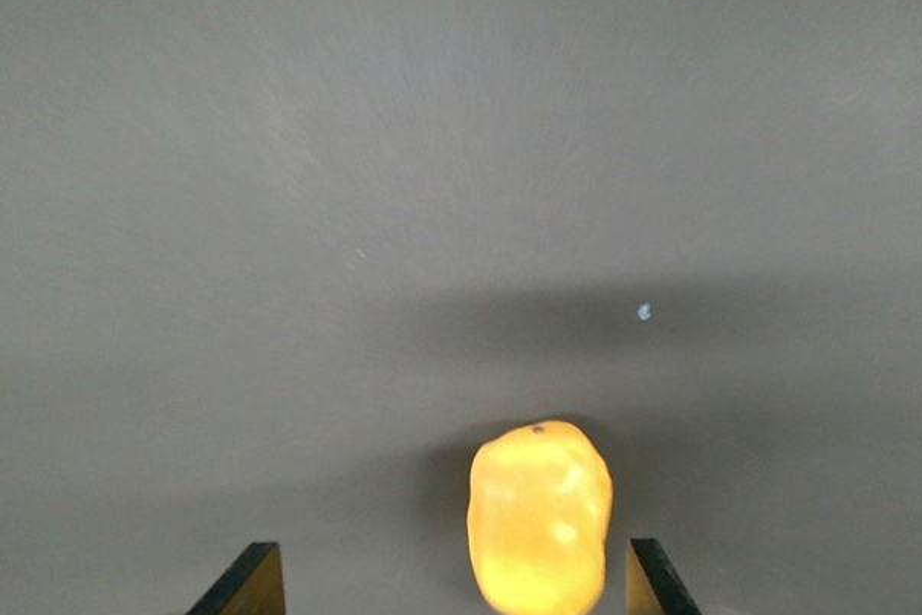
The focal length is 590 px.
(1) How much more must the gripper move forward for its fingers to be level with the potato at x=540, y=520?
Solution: 70 millimetres.
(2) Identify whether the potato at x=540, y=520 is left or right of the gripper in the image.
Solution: Right.
